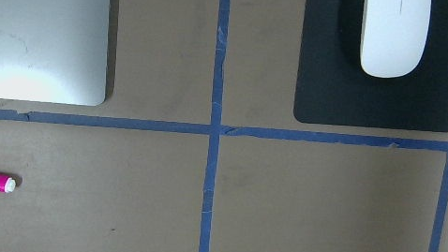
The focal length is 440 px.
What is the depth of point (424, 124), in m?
0.426
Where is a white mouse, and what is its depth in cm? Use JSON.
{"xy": [396, 4], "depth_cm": 38.1}
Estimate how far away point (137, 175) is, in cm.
43.0
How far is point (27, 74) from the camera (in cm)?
40.2
